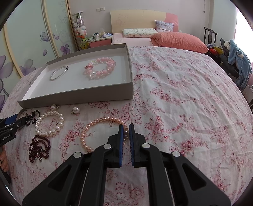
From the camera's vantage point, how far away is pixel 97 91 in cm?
14.1

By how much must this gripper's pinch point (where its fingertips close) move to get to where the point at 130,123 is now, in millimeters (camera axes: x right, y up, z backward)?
(5, 8, -6)

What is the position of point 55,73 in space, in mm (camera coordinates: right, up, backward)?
(-238, 99, -255)

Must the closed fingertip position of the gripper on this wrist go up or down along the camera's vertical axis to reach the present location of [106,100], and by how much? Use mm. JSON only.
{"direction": "up", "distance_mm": 41}

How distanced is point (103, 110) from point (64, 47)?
197.0cm

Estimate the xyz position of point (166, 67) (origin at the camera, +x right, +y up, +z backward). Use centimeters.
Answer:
(10.2, 8.8, -22.2)

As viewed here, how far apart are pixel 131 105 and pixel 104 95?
0.046m

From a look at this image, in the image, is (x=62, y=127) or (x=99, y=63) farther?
(x=99, y=63)

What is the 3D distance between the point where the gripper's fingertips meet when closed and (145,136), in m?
0.026

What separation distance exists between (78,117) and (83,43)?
215.5 cm

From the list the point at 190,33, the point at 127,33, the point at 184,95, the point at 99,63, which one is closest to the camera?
the point at 184,95

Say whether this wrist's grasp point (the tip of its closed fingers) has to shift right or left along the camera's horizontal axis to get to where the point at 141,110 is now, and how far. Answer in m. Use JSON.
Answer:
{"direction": "right", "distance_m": 0.022}

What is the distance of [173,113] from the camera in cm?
13.9

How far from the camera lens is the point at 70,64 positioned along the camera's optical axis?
276 mm

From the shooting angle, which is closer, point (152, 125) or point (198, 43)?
point (152, 125)

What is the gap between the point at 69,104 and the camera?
16.4 cm

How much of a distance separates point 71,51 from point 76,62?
6.379ft

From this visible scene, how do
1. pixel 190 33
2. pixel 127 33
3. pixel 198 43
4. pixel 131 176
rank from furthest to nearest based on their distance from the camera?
pixel 190 33 > pixel 127 33 > pixel 198 43 > pixel 131 176

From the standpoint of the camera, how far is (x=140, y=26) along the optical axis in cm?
157.6

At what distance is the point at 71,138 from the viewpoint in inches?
4.82

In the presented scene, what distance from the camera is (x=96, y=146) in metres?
0.115

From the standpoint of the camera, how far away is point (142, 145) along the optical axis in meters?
0.074

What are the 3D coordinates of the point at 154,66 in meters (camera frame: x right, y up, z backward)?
(0.070, 0.089, -0.223)

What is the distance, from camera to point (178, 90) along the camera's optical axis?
0.169 meters

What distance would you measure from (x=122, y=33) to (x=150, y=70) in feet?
5.726

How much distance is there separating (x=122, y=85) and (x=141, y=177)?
0.122 m

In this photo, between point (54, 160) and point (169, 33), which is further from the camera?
point (169, 33)
